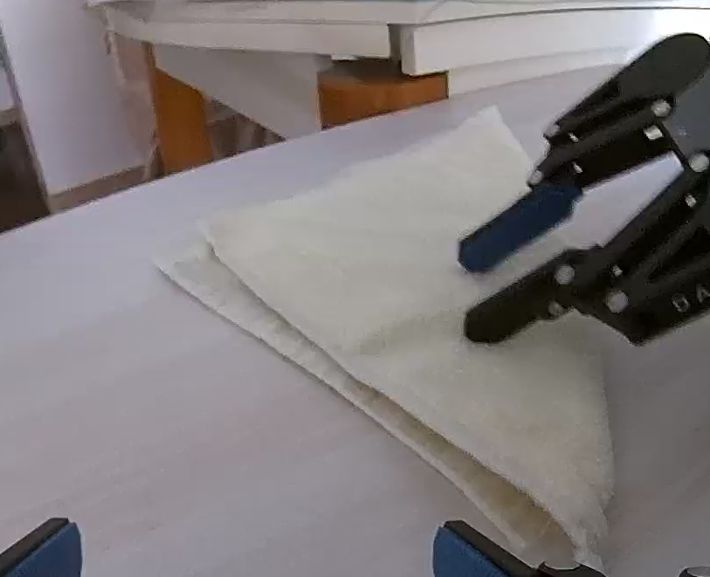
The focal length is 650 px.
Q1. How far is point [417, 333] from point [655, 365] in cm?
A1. Estimated: 10.0 cm.

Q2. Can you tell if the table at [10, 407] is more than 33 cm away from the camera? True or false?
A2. false

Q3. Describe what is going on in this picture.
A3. A folded, pale cream cloth lies on a light-coloured tabletop, with a black robotic gripper reaching over it from the right. Blue-tipped fingers of another gripper show along the bottom edge. Behind the tabletop is a white piece of furniture with orange-brown wooden legs.

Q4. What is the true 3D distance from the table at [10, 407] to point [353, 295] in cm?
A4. Around 15.7 cm.

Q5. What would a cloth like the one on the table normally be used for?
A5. Wiping or drying things

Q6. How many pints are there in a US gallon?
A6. Eight pints

